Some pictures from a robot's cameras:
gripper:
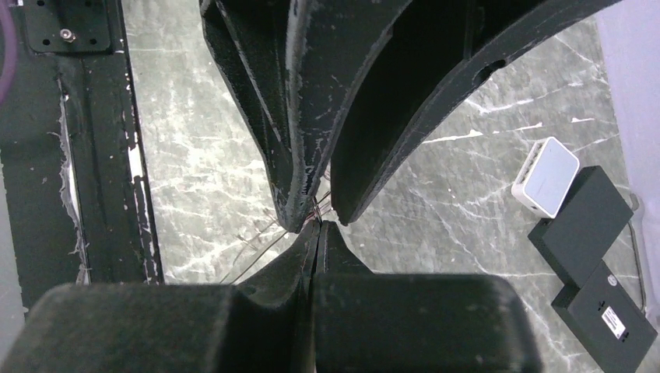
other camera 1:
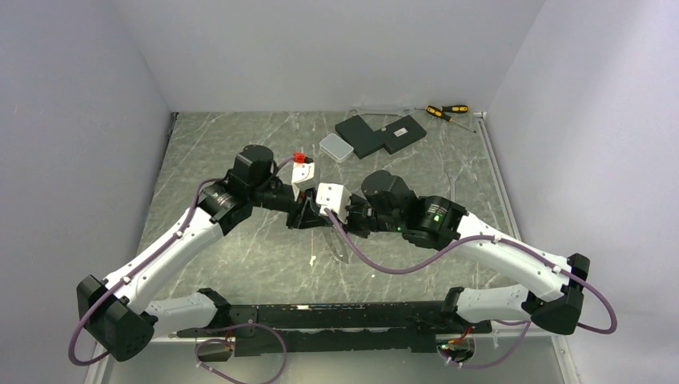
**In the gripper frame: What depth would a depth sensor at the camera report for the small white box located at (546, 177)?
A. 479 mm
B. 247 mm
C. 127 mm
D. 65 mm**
A.

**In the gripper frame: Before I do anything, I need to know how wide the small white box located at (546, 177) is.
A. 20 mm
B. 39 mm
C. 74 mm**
C.

